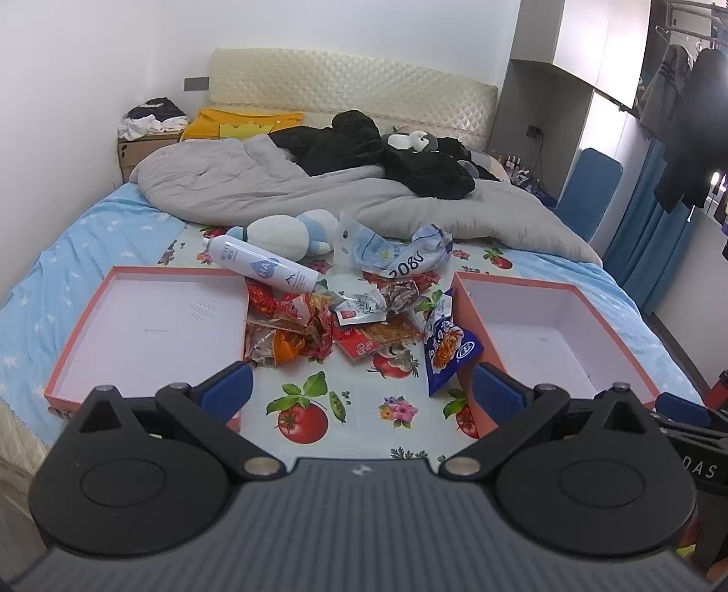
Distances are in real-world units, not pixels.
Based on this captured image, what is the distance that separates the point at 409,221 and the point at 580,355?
0.55 meters

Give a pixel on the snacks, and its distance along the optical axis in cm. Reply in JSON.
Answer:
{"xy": [345, 319], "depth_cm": 57.9}

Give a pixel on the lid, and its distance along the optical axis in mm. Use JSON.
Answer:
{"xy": [149, 328], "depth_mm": 505}

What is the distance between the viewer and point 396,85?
180.0 cm

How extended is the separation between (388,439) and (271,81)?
6.519 feet

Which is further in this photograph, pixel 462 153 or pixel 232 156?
pixel 462 153

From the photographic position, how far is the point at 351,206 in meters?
0.85

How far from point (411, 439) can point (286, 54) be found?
2.04m

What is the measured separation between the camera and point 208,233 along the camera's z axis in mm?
788

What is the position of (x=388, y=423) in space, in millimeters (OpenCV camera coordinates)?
(36, 195, 450)

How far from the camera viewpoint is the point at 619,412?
0.239 feet

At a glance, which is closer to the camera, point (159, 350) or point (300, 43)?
point (159, 350)

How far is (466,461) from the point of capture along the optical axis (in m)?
0.06

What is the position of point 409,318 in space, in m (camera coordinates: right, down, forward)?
(0.089, 0.065, 0.647)

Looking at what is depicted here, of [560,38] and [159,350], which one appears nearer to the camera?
[159,350]

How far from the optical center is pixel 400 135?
1.65 metres

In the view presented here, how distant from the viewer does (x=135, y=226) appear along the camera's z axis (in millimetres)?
769

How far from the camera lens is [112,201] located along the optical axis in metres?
0.86

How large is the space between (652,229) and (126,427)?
2727 millimetres
